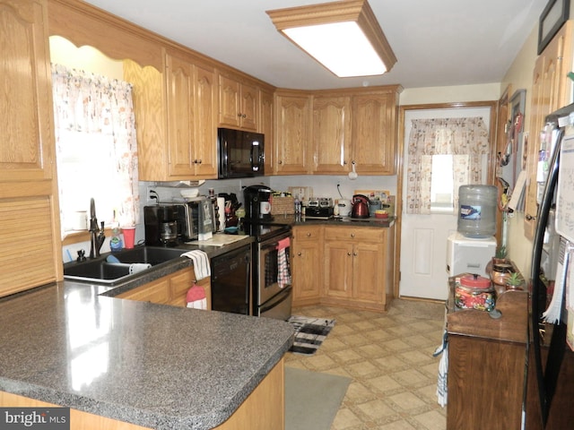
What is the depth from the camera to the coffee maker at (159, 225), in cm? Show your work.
Edge pixels: (160, 204), (160, 245)
True size parallel to the image plane ≈ 30.1 cm
Apparent size = 245 − 204 = 41 px
Focal length ≈ 410 px
Depth = focal length × true size / apparent size = 410 × 30.1 / 41 = 301.0 cm
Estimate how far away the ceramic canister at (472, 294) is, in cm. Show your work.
Edge pixels: (454, 295), (495, 295)
True size parallel to the image plane ≈ 21.3 cm
Apparent size = 495 − 454 = 41 px
Depth = focal length × true size / apparent size = 410 × 21.3 / 41 = 213.0 cm
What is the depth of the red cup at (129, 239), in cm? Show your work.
Edge pixels: (128, 227), (128, 249)
True size parallel to the image plane ≈ 15.1 cm
Apparent size = 249 − 227 = 22 px
Depth = focal length × true size / apparent size = 410 × 15.1 / 22 = 281.4 cm
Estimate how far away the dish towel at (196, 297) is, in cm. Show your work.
Edge pixels: (196, 284), (196, 308)
True size parallel to the image plane ≈ 15.4 cm
Apparent size = 308 − 284 = 24 px
Depth = focal length × true size / apparent size = 410 × 15.4 / 24 = 263.1 cm
